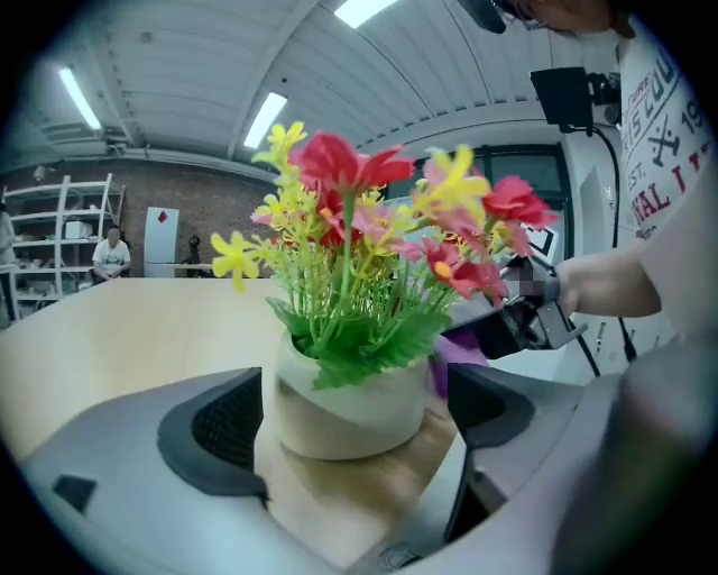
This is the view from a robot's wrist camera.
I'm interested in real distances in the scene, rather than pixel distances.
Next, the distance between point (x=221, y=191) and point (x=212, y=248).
3.8 ft
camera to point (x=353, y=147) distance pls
8.1 ft
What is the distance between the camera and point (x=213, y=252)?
8.8 ft
